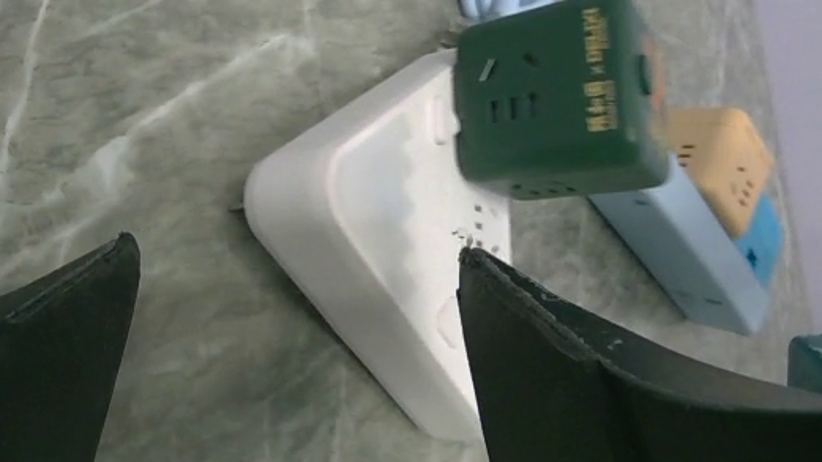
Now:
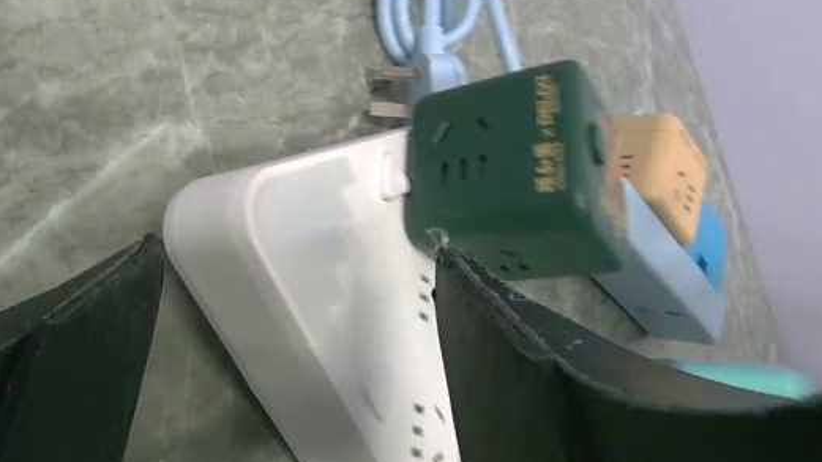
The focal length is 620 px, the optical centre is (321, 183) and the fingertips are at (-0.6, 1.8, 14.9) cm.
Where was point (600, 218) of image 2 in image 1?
[647, 145]
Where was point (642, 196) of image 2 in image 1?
[697, 186]
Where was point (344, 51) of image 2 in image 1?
[439, 2]
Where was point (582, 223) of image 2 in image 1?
[632, 156]
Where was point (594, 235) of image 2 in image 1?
[641, 165]
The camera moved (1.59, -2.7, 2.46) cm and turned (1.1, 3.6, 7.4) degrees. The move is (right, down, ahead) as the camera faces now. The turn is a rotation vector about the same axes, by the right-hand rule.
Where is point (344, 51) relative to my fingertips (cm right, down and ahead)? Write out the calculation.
In image 1: (439, 2)
Lens distortion: small
Without the rotation = (439, 2) rotated by (-1.1, -3.6, -7.4) degrees = (376, 5)
Parallax in y = 5 - 51 = -46 px
Pixels from centre = 5 - 183 = -178 px
Depth = (focal length × move down - pixels from centre × move ahead) / parallax = (620 × (-2.7) - (-178) × 2.46) / (-46) = (-1674 - (-437.88)) / (-46) = -1236.12 / (-46) = 26.9 cm
Right of the camera = (x - centre x) × depth / focal length = (344 - 321) × 26.9 / 620 = 1.0 cm
Down from the camera = (y - centre y) × depth / focal length = (51 - 183) × 26.9 / 620 = -5.7 cm
From the fingertips = (right, down, depth) - fingertips = (1.0, -5.7, 26.9) - (-0.6, 1.8, 14.9) = (1.6, -7.5, 12.0) cm
Between the fingers? no
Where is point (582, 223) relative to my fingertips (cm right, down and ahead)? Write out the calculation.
In image 1: (632, 156)
Lens distortion: small
Without the rotation = (632, 156) rotated by (-1.1, -3.6, -7.4) degrees = (579, 132)
Parallax in y = 132 - 223 = -91 px
Pixels from centre = 132 - 183 = -51 px
Depth = (focal length × move down - pixels from centre × move ahead) / parallax = (620 × (-2.7) - (-51) × 2.46) / (-91) = (-1674 - (-125.46)) / (-91) = -1548.54 / (-91) = 17.0 cm
Right of the camera = (x - centre x) × depth / focal length = (582 - 321) × 17.0 / 620 = 7.2 cm
Down from the camera = (y - centre y) × depth / focal length = (223 - 183) × 17.0 / 620 = 1.1 cm
From the fingertips = (right, down, depth) - fingertips = (7.2, 1.1, 17.0) - (-0.6, 1.8, 14.9) = (7.8, -0.7, 2.1) cm
Between the fingers? no
